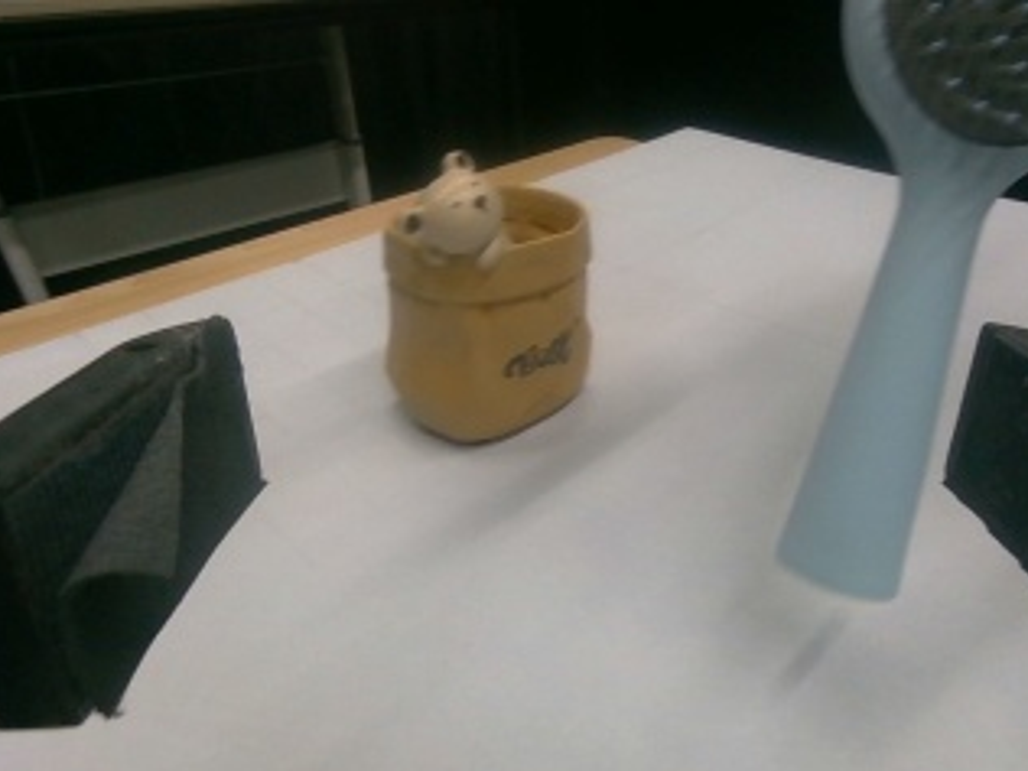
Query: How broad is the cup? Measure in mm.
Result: 74 mm
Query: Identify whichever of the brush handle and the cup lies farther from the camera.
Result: the cup
